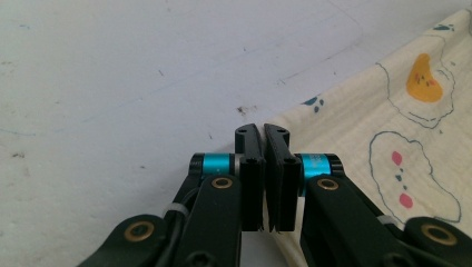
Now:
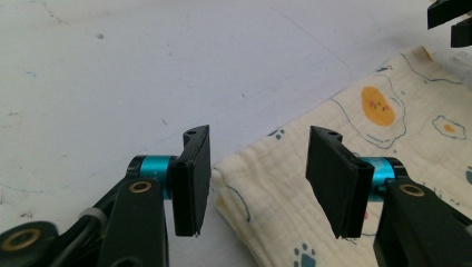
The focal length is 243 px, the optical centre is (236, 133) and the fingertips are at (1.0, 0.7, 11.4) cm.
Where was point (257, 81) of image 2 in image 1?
[260, 36]
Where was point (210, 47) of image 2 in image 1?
[211, 3]
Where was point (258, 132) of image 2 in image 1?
[260, 84]
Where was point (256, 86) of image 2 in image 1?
[259, 41]
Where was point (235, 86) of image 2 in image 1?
[236, 40]
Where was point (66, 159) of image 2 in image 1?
[59, 105]
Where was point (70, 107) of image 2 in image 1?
[64, 58]
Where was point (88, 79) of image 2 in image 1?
[83, 32]
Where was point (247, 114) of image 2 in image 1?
[249, 66]
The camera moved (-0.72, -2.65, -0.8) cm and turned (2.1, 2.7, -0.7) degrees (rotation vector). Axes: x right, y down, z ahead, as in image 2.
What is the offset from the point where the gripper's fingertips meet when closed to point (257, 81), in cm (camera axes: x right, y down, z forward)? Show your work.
Same point in image 1: (260, 36)
Lens distortion: small
Corrected for the turn = (260, 36) rotated by (-2.1, -2.7, 0.7) degrees = (249, 47)
Disparity in y = 47 - 81 = -34 px
Pixels from centre = 47 - 133 = -86 px
Depth = (focal length · move down - pixels from centre · move ahead) / disparity = (243 · (-2.65) - (-86) · (-0.8)) / (-34) = (-643.95 - 68.8) / (-34) = -712.75 / (-34) = 21.0 cm
Right of the camera = (x - centre x) · depth / focal length = (257 - 236) · 21.0 / 243 = 1.8 cm
Down from the camera = (y - centre y) · depth / focal length = (81 - 133) · 21.0 / 243 = -4.5 cm
Offset = (right, down, depth) - fingertips = (1.8, -4.5, 21.0) - (1.0, 0.7, 11.4) = (0.8, -5.2, 9.6) cm
Between the fingers? no
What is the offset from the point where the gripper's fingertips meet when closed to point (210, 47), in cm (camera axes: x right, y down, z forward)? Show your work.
Same point in image 1: (211, 3)
Lens distortion: small
Corrected for the turn = (211, 3) rotated by (-2.1, -2.7, 0.7) degrees = (201, 13)
Disparity in y = 13 - 47 = -34 px
Pixels from centre = 13 - 133 = -120 px
Depth = (focal length · move down - pixels from centre · move ahead) / disparity = (243 · (-2.65) - (-120) · (-0.8)) / (-34) = (-643.95 - 96) / (-34) = -739.95 / (-34) = 21.8 cm
Right of the camera = (x - centre x) · depth / focal length = (210 - 236) · 21.8 / 243 = -2.3 cm
Down from the camera = (y - centre y) · depth / focal length = (47 - 133) · 21.8 / 243 = -7.7 cm
Offset = (right, down, depth) - fingertips = (-2.3, -7.7, 21.8) - (1.0, 0.7, 11.4) = (-3.3, -8.4, 10.4) cm
Between the fingers? no
